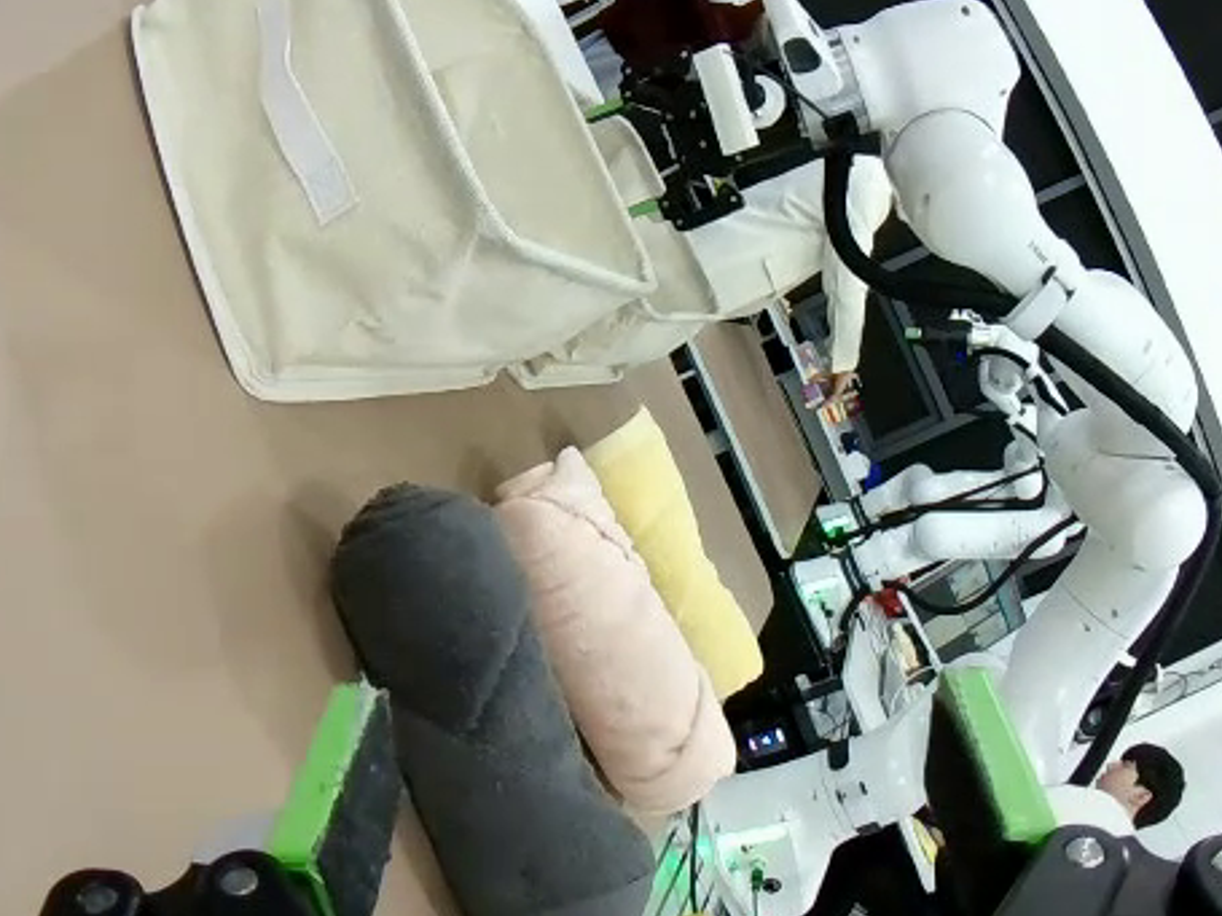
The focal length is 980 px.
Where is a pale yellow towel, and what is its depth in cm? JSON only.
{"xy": [635, 468], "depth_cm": 69.1}
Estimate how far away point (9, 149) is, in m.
0.302
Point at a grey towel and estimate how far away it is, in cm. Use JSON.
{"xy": [546, 860], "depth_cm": 35.5}
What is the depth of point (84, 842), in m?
0.224
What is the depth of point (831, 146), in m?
0.717
